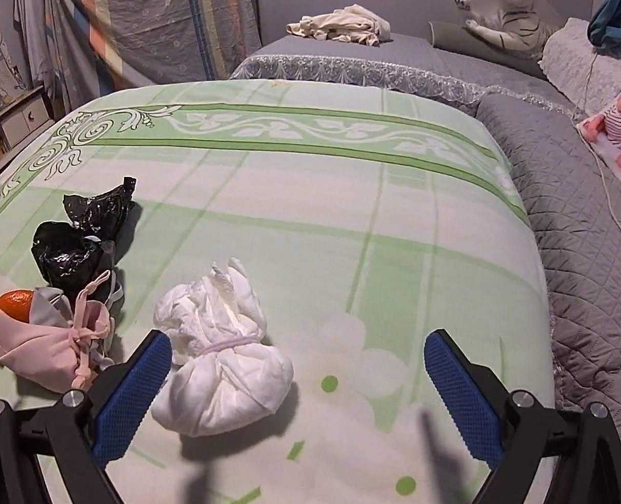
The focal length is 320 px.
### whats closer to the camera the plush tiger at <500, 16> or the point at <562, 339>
The point at <562, 339>.

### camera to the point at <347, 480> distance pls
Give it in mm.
115 mm.

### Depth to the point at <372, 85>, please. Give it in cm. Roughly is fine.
104 cm.

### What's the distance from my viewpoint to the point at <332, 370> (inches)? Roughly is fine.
6 in.

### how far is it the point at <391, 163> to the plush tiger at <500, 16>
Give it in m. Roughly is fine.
1.85 m.

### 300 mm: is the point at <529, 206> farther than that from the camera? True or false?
True.

